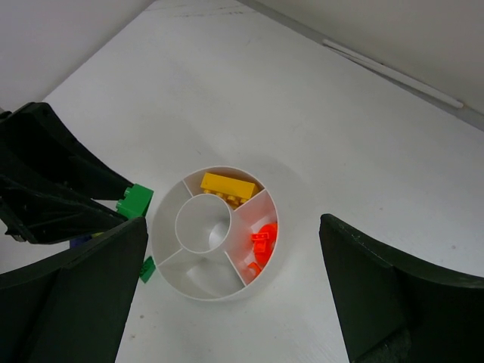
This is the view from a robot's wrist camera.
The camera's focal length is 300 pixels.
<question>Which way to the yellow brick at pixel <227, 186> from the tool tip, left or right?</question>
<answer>left</answer>
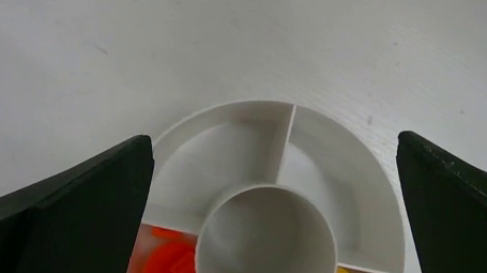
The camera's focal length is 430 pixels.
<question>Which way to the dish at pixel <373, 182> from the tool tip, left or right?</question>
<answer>right</answer>
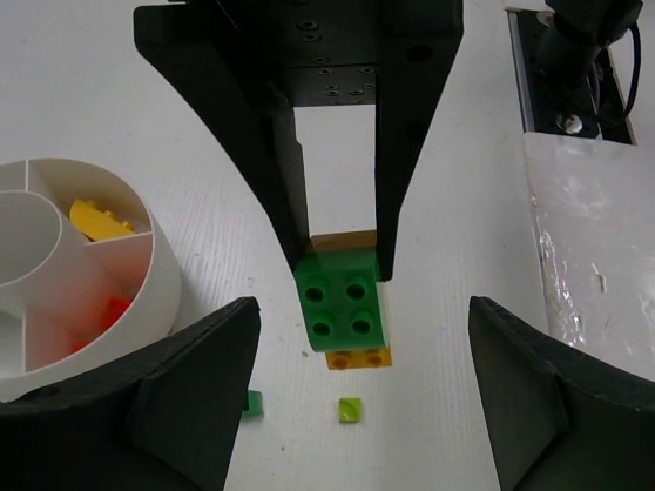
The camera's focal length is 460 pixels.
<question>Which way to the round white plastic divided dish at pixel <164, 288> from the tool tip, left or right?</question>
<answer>left</answer>
